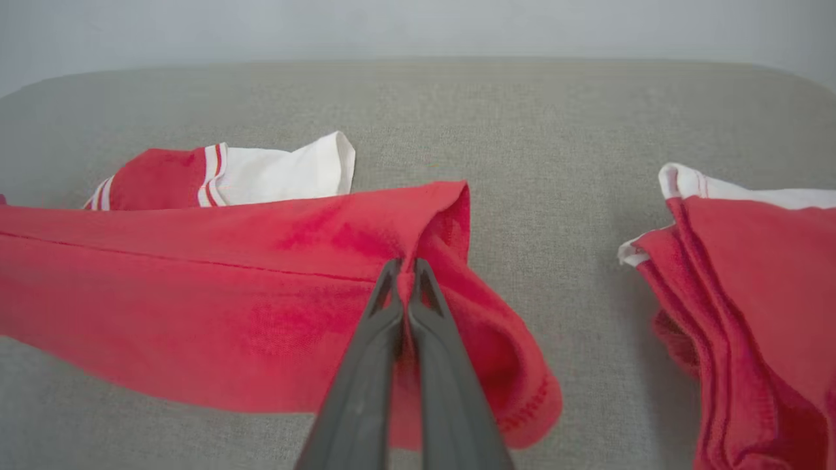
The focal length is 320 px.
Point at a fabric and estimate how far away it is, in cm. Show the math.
Pixel: (216, 175)
Edge pixels: (98, 186), (354, 161)
Span in pixels = √((354 − 98)² + (186 − 161)²) = 257 px
True span ≈ 19.1 cm
Distance = focal length × true span ÷ span in pixels = 320 × 19.1 ÷ 257 = 23.8 cm
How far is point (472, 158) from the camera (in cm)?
24.3
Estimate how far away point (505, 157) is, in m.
0.242
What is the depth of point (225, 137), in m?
0.279
